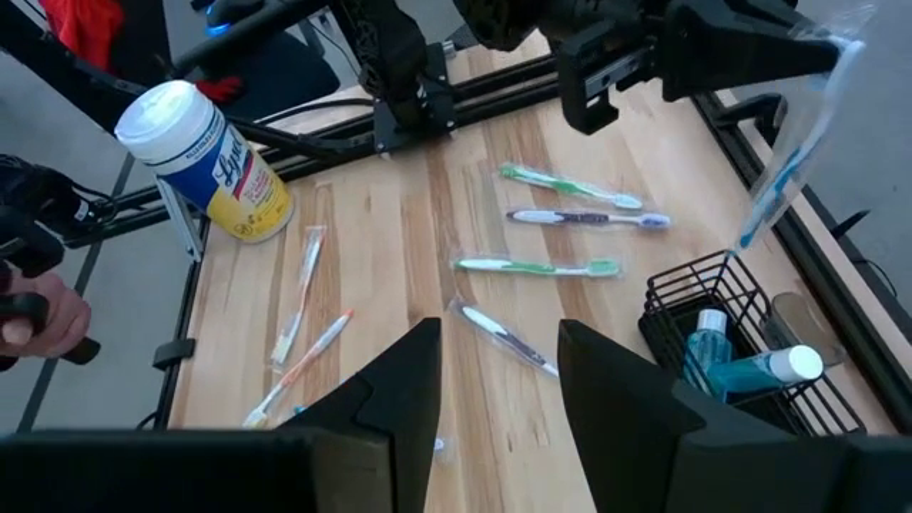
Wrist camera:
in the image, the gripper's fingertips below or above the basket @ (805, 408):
Above.
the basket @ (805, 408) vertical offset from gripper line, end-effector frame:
Down by 20.0 centimetres.
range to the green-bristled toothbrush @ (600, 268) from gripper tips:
42.3 centimetres.
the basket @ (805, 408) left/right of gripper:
Right.
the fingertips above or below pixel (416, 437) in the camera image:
Above.
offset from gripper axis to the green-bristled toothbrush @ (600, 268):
Right by 14.6 centimetres / down by 13.3 centimetres.
